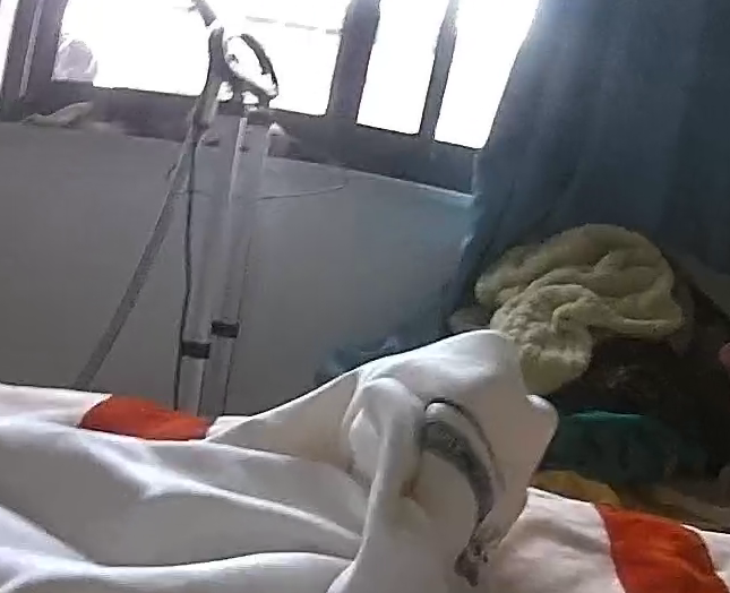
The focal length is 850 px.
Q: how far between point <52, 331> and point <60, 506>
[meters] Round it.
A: 1.4 m.
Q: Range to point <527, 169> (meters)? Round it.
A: 1.7 m.
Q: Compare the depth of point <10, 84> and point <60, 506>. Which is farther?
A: Point <10, 84>.
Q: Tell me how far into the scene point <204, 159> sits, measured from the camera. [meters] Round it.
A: 1.6 m.
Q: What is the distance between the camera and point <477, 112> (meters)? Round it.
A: 1.9 m.
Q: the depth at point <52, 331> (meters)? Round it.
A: 1.8 m.
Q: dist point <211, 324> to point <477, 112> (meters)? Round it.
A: 0.8 m.
